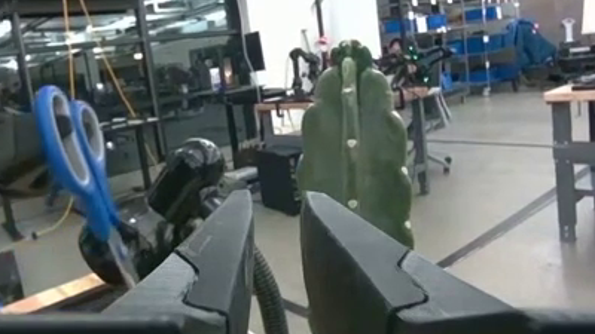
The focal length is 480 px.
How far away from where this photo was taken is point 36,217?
14.299ft

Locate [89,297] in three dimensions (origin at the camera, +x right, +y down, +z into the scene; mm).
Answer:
(-350, 221, 795)

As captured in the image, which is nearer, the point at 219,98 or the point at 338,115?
the point at 338,115

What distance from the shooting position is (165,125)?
200.12 inches

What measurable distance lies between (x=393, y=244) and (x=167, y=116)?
17.212 ft

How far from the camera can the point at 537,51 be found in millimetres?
5419

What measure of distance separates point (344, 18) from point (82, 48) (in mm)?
2649

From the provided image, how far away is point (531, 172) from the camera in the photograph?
415.1 cm

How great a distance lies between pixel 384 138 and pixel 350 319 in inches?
8.34

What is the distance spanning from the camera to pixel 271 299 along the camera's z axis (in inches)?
16.88

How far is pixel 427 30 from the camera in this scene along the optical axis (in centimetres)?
551.4

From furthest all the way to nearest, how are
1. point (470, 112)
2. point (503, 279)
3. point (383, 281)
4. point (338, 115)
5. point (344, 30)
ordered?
point (470, 112) → point (344, 30) → point (503, 279) → point (338, 115) → point (383, 281)

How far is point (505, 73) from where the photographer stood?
556.4cm

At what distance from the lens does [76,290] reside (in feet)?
2.71

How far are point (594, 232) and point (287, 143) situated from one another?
2.18 meters

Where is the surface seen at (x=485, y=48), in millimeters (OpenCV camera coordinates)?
(2067, -1330, 5571)

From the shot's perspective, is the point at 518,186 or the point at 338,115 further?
the point at 518,186

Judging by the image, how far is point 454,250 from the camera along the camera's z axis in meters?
2.94

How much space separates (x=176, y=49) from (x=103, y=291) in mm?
4711

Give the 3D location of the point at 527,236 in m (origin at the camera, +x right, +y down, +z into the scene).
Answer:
(1.305, 0.394, 2.984)

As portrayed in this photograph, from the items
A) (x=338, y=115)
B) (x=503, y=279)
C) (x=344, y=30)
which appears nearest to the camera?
(x=338, y=115)

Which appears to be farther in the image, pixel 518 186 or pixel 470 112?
pixel 470 112

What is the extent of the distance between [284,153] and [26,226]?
2466 mm
